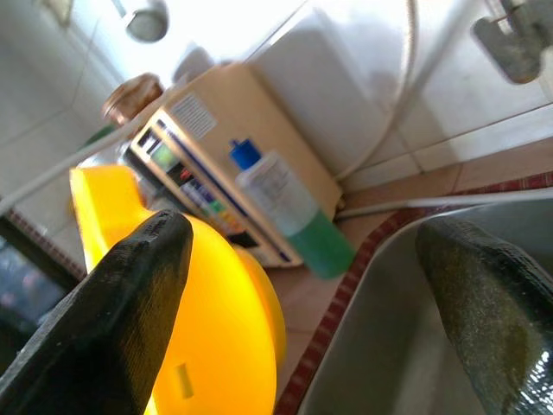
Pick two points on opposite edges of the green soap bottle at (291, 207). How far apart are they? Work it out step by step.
Physical span ≈ 5.9 cm
Edge pixels: (271, 224), (310, 193)
Span in pixels = √((310 - 271)² + (224 - 193)²) = 50 px
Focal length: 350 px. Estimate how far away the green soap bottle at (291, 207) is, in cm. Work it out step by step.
Distance = focal length × physical span / span in pixels = 350 × 5.9 / 50 = 41.3 cm
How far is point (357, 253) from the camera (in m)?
0.438
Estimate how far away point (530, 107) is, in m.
0.366
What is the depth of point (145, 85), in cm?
54.1
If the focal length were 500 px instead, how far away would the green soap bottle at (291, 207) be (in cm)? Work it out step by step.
Distance = focal length × physical span / span in pixels = 500 × 5.9 / 50 = 59.0 cm
